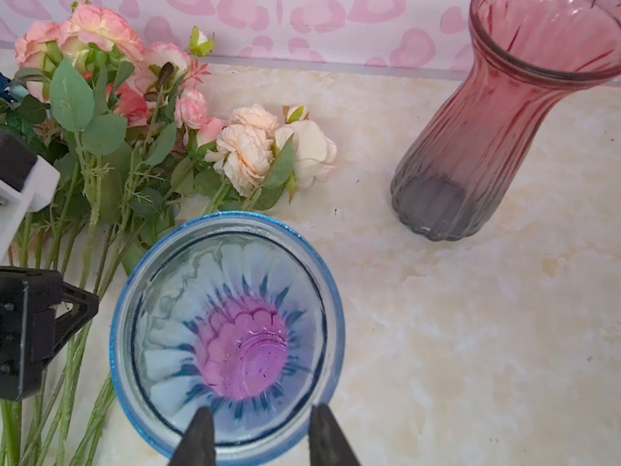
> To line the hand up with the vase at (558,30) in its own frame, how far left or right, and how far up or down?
Go 20.9 centimetres right and 8.7 centimetres up.
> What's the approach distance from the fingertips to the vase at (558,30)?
The vase at (558,30) is 21.1 centimetres ahead.
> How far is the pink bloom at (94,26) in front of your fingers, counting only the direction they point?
Something like 31.7 centimetres.
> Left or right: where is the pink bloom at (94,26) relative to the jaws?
Left for the pink bloom at (94,26).
